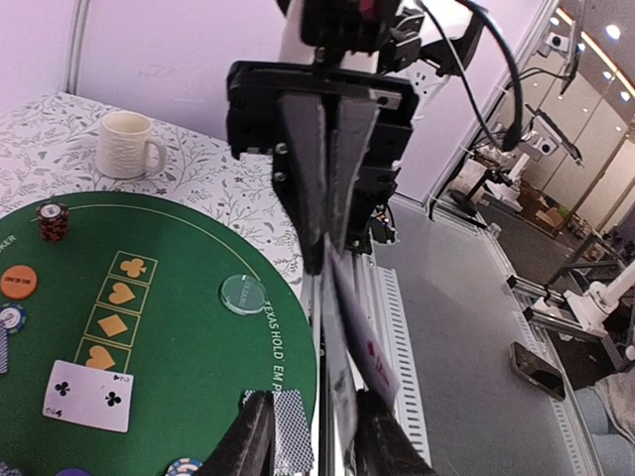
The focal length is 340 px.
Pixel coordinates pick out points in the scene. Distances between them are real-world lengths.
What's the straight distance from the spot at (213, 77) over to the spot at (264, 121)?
It comes to 0.656 m.

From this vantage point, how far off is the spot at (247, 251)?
Roughly 0.492 m from the viewpoint.

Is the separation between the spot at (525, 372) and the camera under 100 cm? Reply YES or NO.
YES

